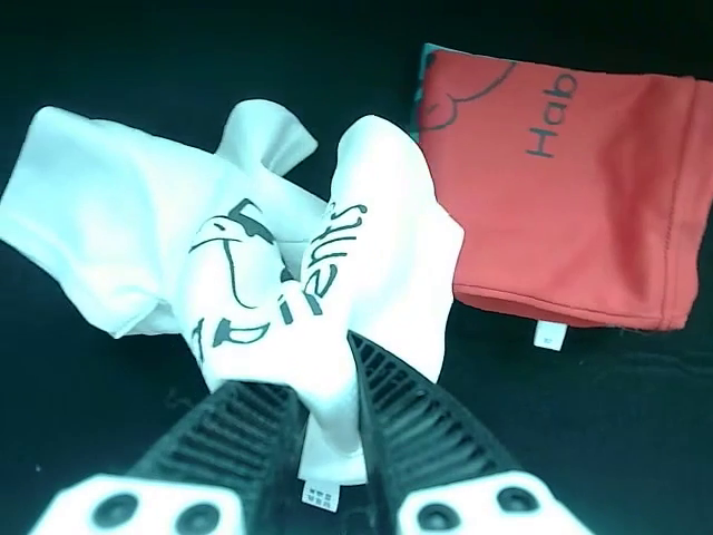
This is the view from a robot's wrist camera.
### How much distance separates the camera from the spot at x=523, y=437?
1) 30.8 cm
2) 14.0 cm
1) 30.8 cm

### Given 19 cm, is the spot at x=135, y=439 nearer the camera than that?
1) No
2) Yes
1) No

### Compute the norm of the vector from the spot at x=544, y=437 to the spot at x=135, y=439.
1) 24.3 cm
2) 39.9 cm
1) 24.3 cm

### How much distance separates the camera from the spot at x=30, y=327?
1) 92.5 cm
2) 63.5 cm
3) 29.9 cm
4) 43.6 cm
3) 29.9 cm

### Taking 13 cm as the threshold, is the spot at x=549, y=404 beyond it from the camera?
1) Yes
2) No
1) Yes

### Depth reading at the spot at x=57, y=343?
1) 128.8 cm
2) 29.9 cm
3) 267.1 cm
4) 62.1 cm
2) 29.9 cm

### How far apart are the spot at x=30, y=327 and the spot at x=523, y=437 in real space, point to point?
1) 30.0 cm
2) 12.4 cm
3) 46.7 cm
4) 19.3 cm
1) 30.0 cm

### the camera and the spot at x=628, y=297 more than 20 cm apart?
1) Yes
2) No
1) Yes

